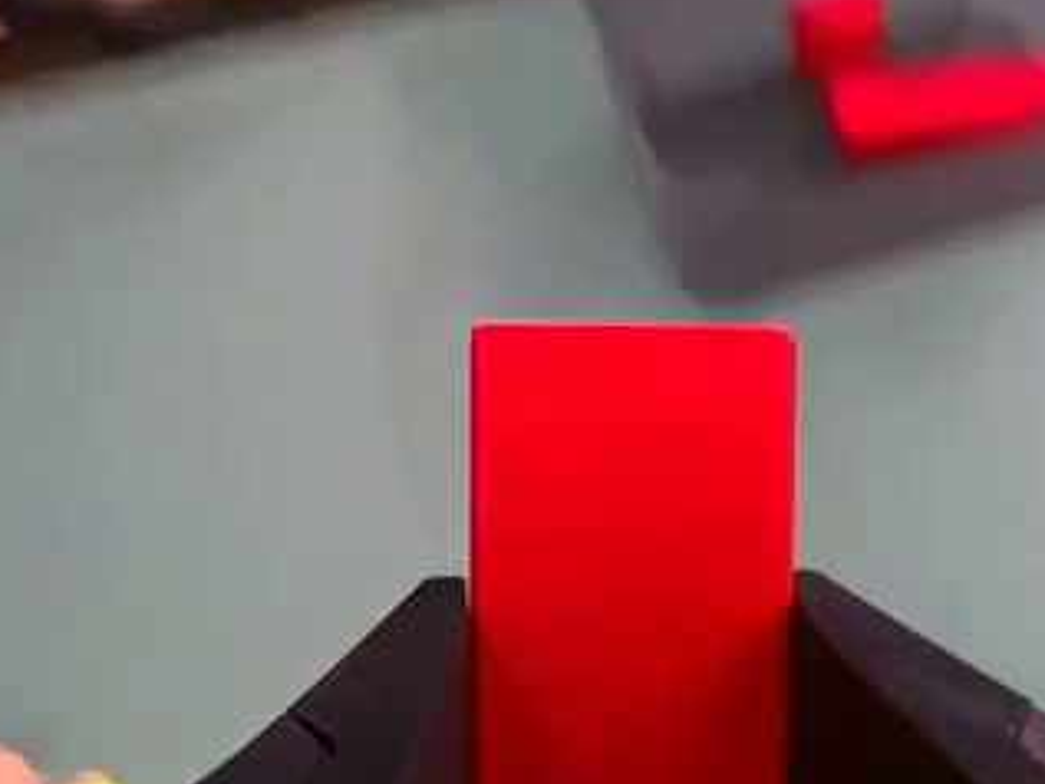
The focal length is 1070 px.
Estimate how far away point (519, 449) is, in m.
0.10
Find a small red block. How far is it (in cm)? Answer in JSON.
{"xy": [838, 11], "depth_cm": 45.2}
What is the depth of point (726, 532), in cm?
9.5
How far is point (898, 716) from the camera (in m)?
0.08
